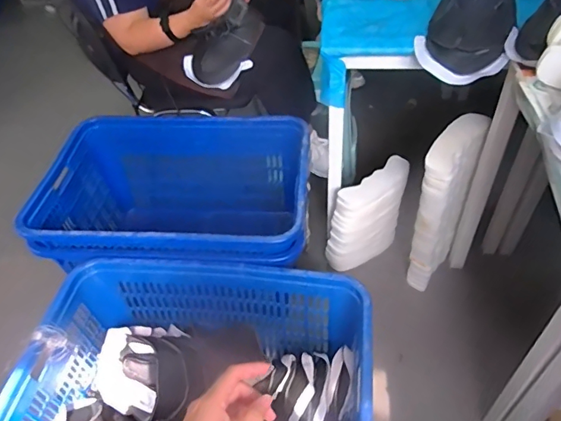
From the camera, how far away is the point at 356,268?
5.423 feet

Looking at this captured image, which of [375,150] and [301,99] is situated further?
[375,150]

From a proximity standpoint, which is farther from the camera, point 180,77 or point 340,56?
point 180,77

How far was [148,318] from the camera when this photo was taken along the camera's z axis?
4.316ft

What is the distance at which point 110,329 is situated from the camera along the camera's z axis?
124.8cm

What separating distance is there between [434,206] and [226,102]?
2.754 feet

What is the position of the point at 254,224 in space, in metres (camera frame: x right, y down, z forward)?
(-0.099, 0.053, 1.755)

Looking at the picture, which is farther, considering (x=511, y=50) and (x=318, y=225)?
(x=318, y=225)

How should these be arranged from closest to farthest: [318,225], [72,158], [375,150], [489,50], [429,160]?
[489,50] < [429,160] < [72,158] < [318,225] < [375,150]

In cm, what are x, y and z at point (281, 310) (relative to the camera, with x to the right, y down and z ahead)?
(0.4, 26.8, 123.8)

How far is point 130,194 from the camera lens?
1718mm

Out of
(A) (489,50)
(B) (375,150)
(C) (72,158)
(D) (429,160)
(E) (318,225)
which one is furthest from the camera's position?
(B) (375,150)

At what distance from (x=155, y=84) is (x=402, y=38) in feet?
2.90

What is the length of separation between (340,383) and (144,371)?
51.1cm

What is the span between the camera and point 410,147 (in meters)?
2.46

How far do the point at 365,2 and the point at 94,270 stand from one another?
104.7 cm

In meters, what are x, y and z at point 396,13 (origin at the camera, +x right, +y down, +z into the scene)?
(0.318, -0.540, 1.260)

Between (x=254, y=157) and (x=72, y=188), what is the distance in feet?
1.94

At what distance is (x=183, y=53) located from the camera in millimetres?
1483

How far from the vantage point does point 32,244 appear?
1225 mm

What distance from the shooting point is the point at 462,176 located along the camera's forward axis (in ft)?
4.42

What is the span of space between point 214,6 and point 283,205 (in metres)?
0.70

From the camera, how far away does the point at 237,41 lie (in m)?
1.39
